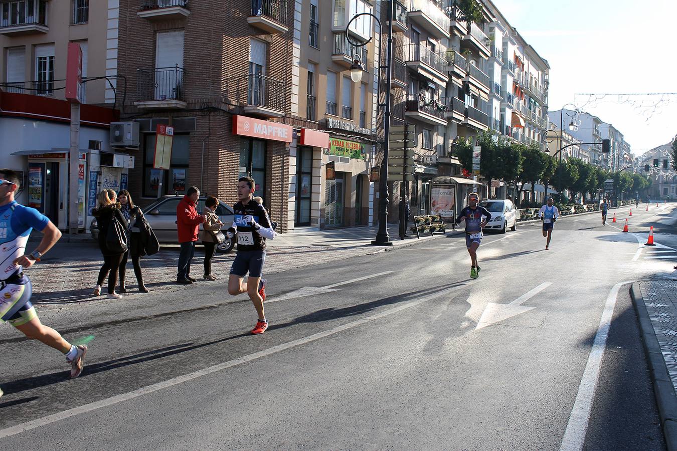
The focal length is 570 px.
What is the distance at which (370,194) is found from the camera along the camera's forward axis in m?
29.7

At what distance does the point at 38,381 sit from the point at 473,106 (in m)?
44.8

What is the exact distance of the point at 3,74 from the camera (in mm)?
23547

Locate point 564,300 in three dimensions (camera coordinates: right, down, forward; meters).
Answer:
(3.74, 1.25, 9.41)

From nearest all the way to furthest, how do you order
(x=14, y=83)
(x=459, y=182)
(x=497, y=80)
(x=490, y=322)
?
(x=490, y=322)
(x=14, y=83)
(x=459, y=182)
(x=497, y=80)

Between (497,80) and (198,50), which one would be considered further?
(497,80)

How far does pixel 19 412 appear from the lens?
4.14m

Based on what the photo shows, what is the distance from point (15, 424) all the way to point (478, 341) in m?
4.68

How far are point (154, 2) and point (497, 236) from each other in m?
16.9

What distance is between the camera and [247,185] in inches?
260

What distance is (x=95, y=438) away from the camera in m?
3.72

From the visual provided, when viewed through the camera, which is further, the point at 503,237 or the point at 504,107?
the point at 504,107

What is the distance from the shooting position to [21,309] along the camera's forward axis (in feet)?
14.7

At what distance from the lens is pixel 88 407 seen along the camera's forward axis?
168 inches

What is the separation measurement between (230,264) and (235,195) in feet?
23.0

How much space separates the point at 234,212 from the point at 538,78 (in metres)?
74.8

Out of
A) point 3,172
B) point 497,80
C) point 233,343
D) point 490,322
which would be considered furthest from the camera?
point 497,80

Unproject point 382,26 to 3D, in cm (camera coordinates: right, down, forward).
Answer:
(229, -1042, 2973)

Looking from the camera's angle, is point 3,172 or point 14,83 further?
point 14,83

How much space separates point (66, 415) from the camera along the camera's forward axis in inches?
161

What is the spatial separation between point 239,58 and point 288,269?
999 centimetres

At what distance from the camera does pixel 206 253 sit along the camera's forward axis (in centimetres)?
1132

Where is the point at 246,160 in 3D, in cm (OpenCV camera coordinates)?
(-339, -242, 2103)
